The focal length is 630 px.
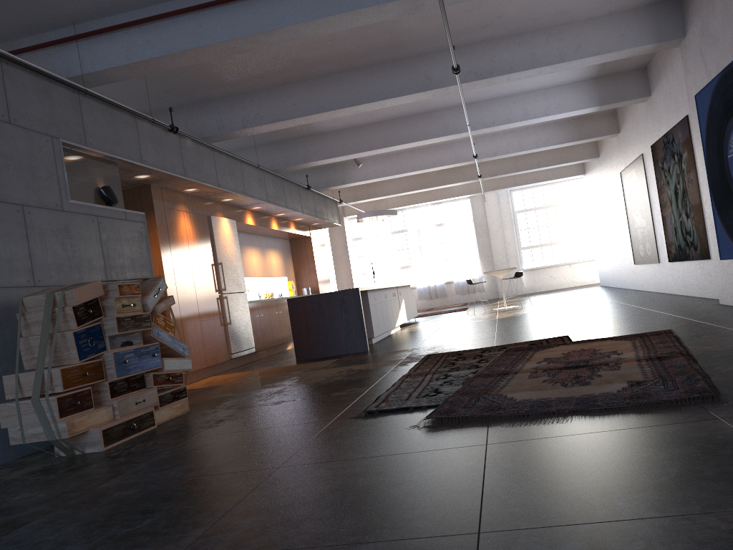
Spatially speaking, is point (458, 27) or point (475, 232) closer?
point (458, 27)

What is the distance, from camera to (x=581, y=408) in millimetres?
3551

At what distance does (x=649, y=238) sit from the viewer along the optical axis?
12.6 metres

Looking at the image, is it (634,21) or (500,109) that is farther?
(500,109)

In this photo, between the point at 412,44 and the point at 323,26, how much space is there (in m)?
2.42

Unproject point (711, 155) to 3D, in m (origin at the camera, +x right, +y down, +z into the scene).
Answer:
(3.91, -1.64, 7.80)

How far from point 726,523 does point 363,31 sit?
23.0ft

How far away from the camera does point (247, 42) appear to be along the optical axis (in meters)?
6.24

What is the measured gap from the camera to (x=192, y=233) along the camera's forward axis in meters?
9.32

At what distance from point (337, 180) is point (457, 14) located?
7649 mm

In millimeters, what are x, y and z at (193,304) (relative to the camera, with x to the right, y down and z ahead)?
(-2846, 226, 9028)

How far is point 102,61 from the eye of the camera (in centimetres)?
634

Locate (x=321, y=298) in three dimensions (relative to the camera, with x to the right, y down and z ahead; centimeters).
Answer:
(-108, 15, 959)

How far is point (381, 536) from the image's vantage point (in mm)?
2187

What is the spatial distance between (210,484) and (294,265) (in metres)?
12.3

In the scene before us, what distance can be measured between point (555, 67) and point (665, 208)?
13.0 ft

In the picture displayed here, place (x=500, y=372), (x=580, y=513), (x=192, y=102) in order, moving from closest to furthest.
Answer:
(x=580, y=513), (x=500, y=372), (x=192, y=102)

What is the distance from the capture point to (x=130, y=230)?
22.6 ft

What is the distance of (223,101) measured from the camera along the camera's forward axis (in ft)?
30.1

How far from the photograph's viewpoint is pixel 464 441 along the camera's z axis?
330 centimetres

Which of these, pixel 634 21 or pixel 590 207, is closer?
pixel 634 21

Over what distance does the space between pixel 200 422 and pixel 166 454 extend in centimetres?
112

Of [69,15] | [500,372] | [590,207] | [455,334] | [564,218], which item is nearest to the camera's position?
[500,372]
